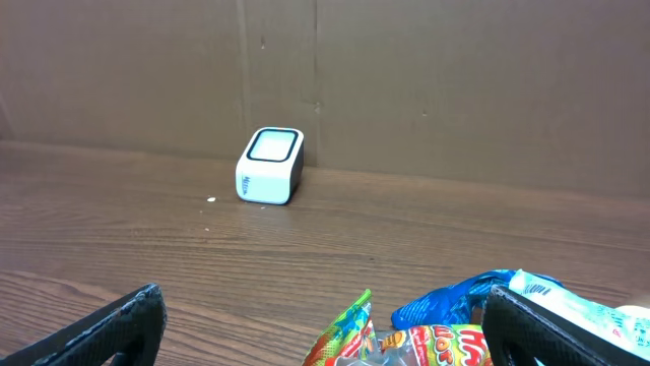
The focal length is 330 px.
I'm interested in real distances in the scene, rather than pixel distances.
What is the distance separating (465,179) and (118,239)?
0.560m

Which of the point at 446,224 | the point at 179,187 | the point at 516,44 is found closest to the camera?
the point at 446,224

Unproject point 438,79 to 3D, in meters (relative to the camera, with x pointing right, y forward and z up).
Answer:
(0.192, 0.542, 0.168)

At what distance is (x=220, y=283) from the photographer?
14.16 inches

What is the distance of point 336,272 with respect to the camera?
37.4 centimetres

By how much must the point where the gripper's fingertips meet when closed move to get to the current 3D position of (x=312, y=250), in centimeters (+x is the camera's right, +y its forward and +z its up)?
(-1.2, 31.7, -5.1)

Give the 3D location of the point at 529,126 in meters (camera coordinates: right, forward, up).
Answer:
(0.340, 0.536, 0.090)

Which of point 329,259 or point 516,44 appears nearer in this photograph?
point 329,259

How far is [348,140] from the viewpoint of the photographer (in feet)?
2.031

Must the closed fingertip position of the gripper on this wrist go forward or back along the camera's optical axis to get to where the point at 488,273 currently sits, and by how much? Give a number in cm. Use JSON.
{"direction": "forward", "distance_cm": 21.2}

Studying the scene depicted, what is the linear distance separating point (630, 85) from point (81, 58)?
3.247 feet

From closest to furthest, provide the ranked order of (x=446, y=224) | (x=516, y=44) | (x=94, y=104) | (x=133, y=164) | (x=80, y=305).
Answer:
(x=80, y=305)
(x=446, y=224)
(x=516, y=44)
(x=133, y=164)
(x=94, y=104)

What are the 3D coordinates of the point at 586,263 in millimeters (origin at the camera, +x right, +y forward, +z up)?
(313, 386, -97)

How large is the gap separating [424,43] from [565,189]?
0.348 meters

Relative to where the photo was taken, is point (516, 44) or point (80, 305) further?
point (516, 44)

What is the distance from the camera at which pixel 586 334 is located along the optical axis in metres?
0.064

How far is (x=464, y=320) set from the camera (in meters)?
0.277

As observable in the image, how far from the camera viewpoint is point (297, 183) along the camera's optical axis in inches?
21.88

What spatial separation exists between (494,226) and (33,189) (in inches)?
29.70

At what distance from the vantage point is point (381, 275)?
0.370 meters

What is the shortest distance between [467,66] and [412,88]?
90 mm

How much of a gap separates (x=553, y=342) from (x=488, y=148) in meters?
0.560

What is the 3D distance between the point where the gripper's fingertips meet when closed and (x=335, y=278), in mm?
282

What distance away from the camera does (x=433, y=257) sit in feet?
1.306

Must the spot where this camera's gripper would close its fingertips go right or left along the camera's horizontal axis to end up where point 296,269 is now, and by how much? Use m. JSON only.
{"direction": "left", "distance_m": 0.030}

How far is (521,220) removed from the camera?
475mm

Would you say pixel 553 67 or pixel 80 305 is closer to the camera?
pixel 80 305
